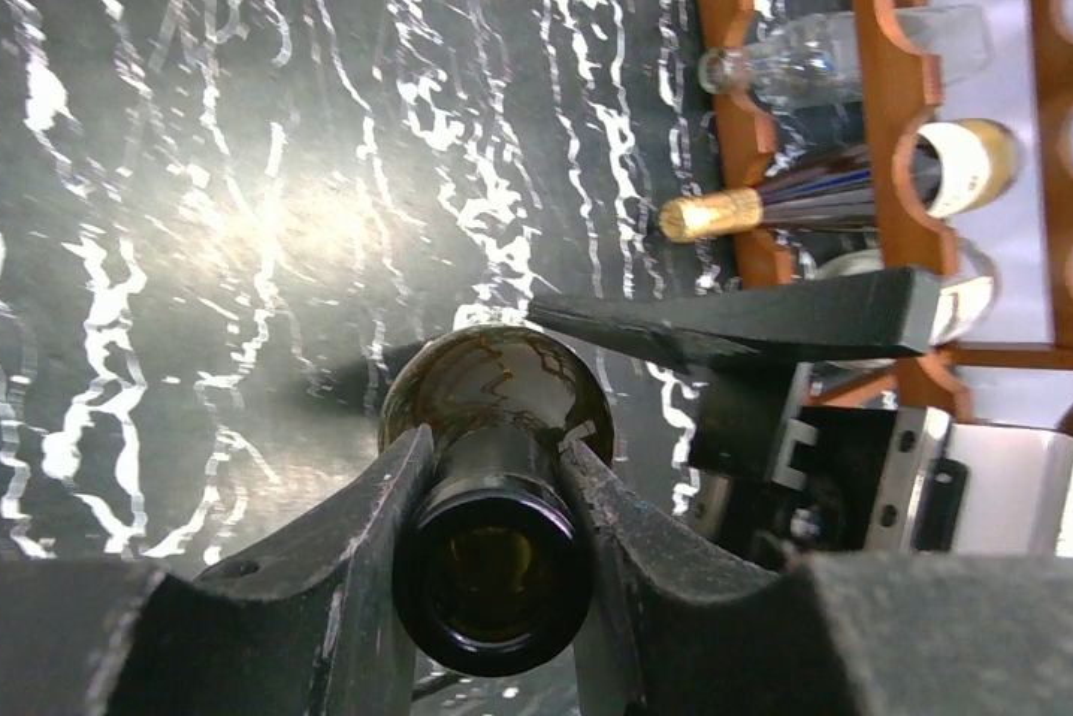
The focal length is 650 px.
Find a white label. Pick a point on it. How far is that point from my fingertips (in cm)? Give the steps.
Where the fingertips would meet: at (493, 441), depth ≈ 14.9 cm
White label: at (961, 151), depth ≈ 47.5 cm
Forward = object depth − fingertip depth = 47.5 − 14.9 = 32.6 cm
Right of the fingertips ≈ 34.3 cm
Down from the fingertips ≈ -17.6 cm
Straight-line distance = √(forward² + right² + down²) = √(32.6² + 34.3² + (-17.6)²) = 50.5 cm
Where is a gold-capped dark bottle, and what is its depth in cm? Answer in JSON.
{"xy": [490, 559], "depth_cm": 10.2}
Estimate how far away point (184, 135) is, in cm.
31.2
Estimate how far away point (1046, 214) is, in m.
0.480
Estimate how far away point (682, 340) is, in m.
0.204
